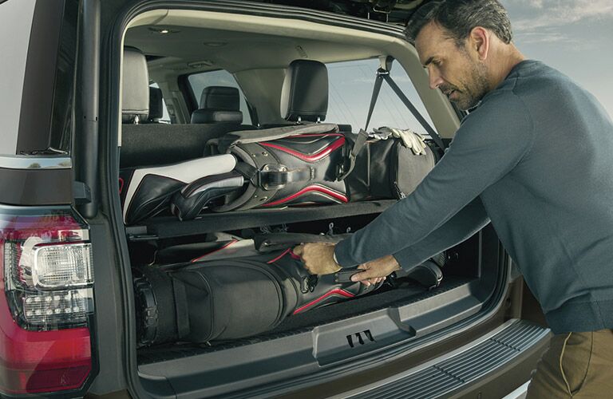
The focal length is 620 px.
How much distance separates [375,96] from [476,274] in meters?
0.98

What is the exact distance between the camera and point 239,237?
2.42 m

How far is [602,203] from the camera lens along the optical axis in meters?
1.41

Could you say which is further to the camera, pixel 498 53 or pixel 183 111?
pixel 183 111

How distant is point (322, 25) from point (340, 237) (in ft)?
2.57

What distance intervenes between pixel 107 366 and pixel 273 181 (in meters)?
0.94

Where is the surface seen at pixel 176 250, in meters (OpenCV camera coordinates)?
(-0.46, 0.18, 2.19)

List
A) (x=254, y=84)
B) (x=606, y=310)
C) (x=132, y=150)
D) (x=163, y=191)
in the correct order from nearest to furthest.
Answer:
(x=606, y=310), (x=163, y=191), (x=132, y=150), (x=254, y=84)

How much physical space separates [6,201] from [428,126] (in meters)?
1.92

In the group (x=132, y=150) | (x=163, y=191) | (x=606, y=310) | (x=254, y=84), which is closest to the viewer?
(x=606, y=310)

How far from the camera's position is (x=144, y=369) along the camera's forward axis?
1.59 meters

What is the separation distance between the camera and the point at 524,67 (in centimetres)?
151

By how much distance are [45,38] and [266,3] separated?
784 mm

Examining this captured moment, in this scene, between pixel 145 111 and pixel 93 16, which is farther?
pixel 145 111

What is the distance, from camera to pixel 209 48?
3.76 m

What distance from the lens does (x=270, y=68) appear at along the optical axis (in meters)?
3.96

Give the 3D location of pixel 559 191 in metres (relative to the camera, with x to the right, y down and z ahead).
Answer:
(0.58, -0.02, 1.42)

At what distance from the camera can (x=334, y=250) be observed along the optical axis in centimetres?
182

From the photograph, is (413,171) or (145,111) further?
(413,171)

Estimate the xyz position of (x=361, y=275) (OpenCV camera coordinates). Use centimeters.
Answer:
(18, 25, 198)

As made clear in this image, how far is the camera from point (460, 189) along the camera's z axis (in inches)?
58.8

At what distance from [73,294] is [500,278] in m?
1.65

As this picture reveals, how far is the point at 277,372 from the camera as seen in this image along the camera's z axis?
1.74 metres
